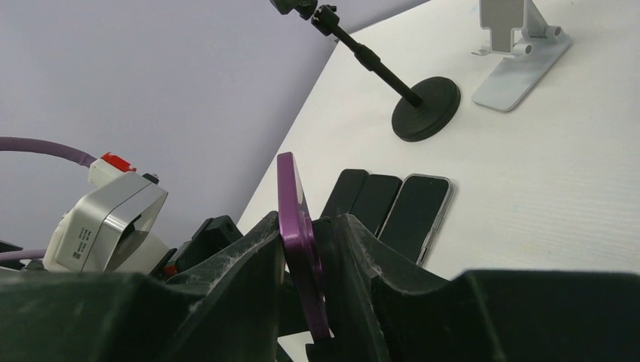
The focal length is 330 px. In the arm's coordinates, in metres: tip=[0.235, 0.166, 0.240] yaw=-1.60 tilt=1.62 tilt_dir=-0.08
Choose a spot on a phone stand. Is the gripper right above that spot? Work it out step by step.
Phone stand: pixel (507, 15)
Where the gripper would land: (525, 339)
Gap right in the picture: about 0.140 m (measured in the arm's xy plane; from this camera angle, the point appears left of the landing spot)
Gap up in the picture: about 0.286 m
Picture right, in the arm's axes = (cos(yaw), sin(yaw)) = (cos(-1.60), sin(-1.60)) = (-0.029, -1.000)
Picture up, in the arm's axes = (-sin(yaw), cos(yaw)) = (1.000, -0.029)
Move = gap right * picture right + gap up * picture up = 0.140 * (-0.029, -1.000) + 0.286 * (1.000, -0.029) = (0.282, -0.148) m
Target = tip + move = (0.235, 0.166) + (0.282, -0.148) = (0.517, 0.018) m
Distance to move = sqrt(0.282^2 + (-0.148)^2) = 0.318 m
Lined up (within 0.02 m)? 0.318 >= 0.02, so no
